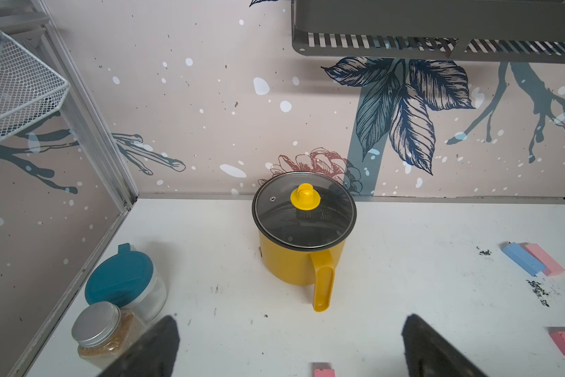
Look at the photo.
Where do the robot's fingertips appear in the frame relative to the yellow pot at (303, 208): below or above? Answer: Below
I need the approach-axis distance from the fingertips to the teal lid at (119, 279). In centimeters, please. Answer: 18.0 cm
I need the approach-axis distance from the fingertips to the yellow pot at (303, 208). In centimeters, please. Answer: 25.3 cm
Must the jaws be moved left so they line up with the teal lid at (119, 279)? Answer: Yes
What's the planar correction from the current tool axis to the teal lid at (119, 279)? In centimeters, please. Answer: Left 24.0 cm and down 16.2 cm
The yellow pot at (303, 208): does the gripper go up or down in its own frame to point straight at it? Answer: Down
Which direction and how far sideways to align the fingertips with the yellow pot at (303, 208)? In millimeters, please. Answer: Right 22 mm
